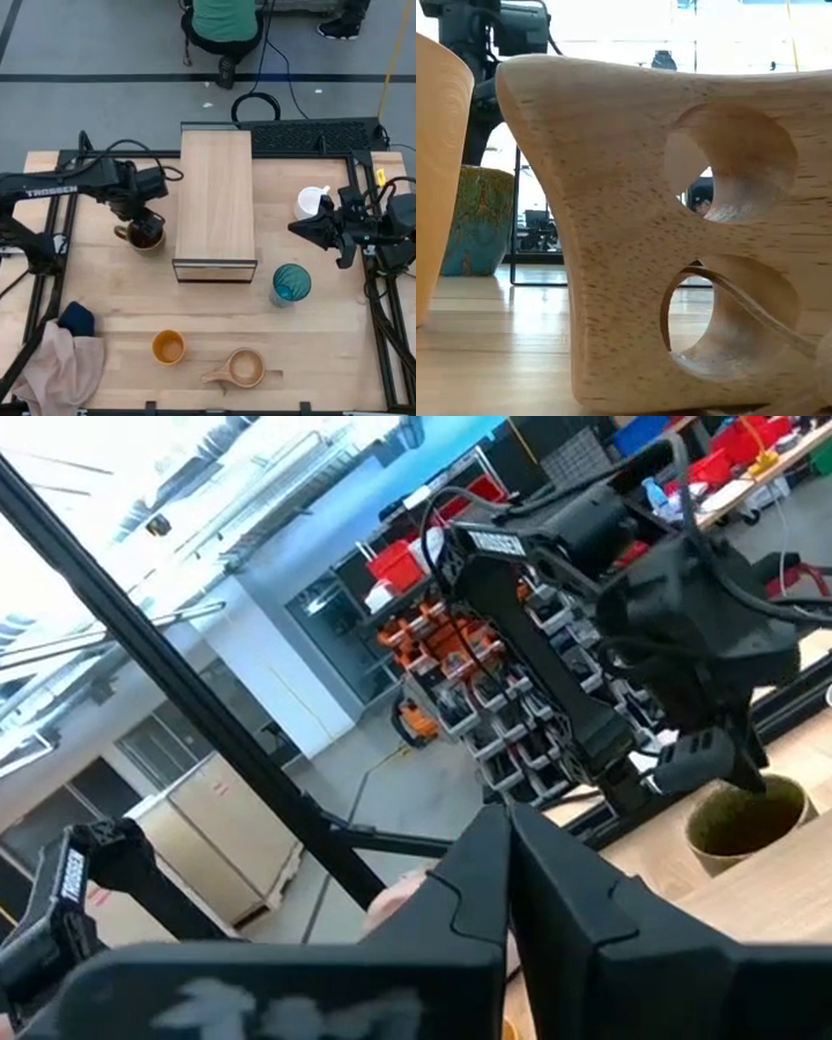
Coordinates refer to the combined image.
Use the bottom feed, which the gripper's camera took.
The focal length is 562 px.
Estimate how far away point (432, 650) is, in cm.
244.4
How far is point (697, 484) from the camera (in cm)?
232.2
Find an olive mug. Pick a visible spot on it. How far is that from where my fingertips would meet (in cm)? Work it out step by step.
Where the fingertips would meet: at (503, 828), depth ≈ 10.9 cm
Olive mug: at (745, 818), depth ≈ 48.6 cm
Ahead = object depth - fingertip depth = 48.6 - 10.9 = 37.7 cm
Right of the fingertips ≈ 24.9 cm
Down from the fingertips ≈ 5.6 cm
Total distance = √(ahead² + right² + down²) = √(37.7² + 24.9² + 5.6²) = 45.5 cm
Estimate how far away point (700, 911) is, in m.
0.369
